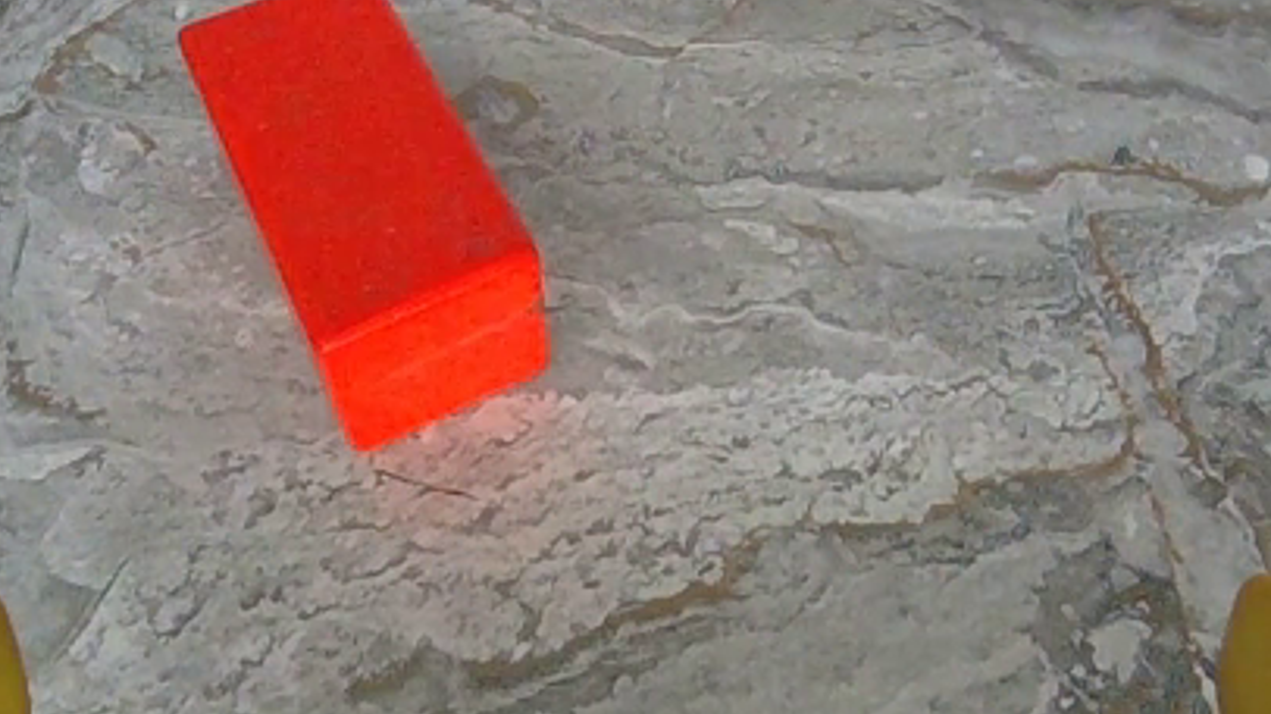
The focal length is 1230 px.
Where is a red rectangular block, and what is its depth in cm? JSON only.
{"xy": [367, 198], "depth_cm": 15.6}
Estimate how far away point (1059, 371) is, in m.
0.17
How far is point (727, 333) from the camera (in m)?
0.18
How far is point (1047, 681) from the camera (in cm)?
14.8
